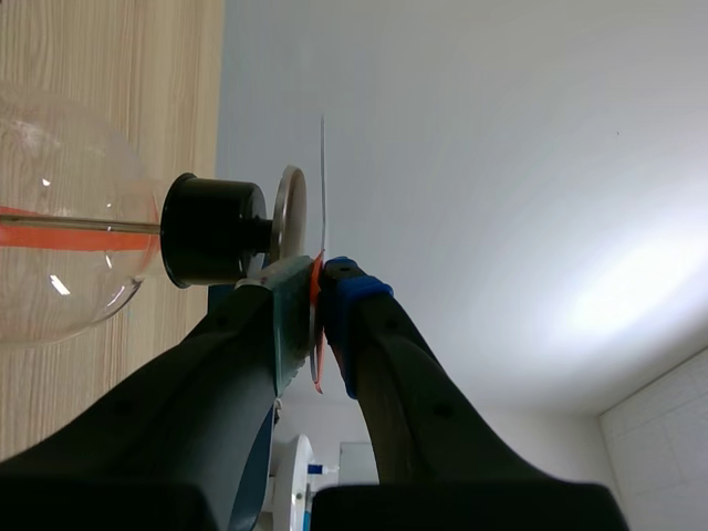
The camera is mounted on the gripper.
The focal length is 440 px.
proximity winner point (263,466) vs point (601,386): point (263,466)
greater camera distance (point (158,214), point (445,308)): point (445,308)
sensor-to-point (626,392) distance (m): 2.3
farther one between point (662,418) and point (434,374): point (662,418)
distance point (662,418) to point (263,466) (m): 2.3
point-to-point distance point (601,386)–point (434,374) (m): 2.6
